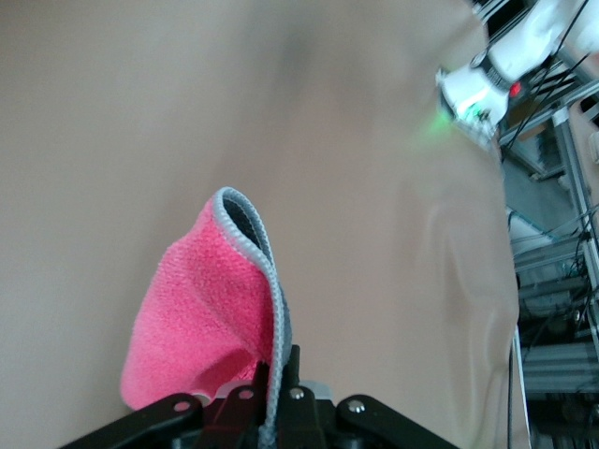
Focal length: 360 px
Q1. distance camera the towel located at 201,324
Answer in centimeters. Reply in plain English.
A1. The depth of the towel located at 201,324 is 18.5 centimeters.

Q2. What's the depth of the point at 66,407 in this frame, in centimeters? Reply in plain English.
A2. The point at 66,407 has a depth from the camera of 35.8 centimeters.

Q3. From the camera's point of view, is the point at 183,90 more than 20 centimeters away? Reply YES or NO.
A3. YES

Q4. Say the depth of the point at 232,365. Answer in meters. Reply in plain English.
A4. The estimated depth of the point at 232,365 from the camera is 0.192 meters.

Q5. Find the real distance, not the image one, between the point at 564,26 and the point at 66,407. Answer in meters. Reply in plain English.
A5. The distance from the point at 564,26 to the point at 66,407 is 1.183 meters.

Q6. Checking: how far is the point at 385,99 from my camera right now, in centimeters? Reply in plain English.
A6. The camera sees the point at 385,99 at a depth of 86.2 centimeters.

